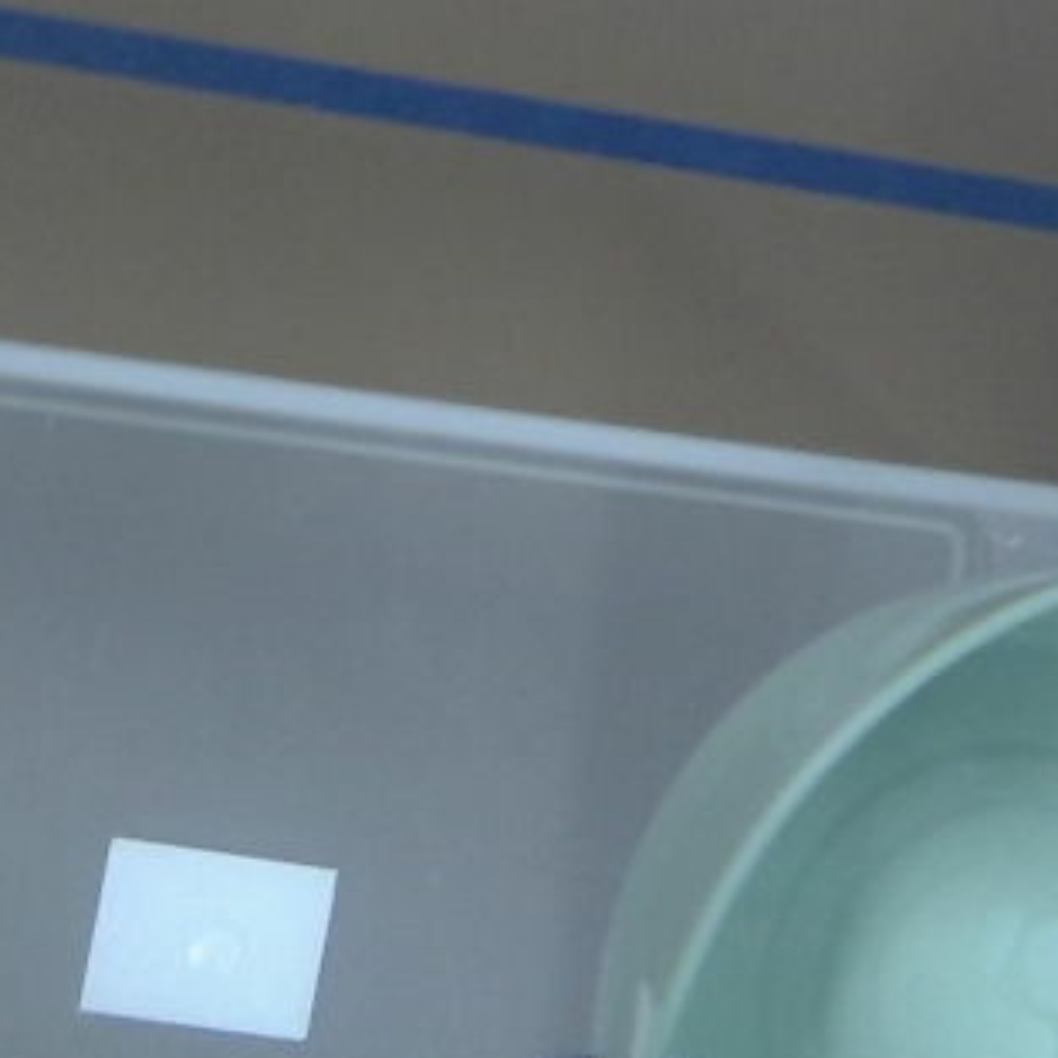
(1) how wide the white sticker is? (in cm)
Solution: around 5cm
(2) How far does the camera sit from the white sticker? (in cm)
Solution: around 31cm
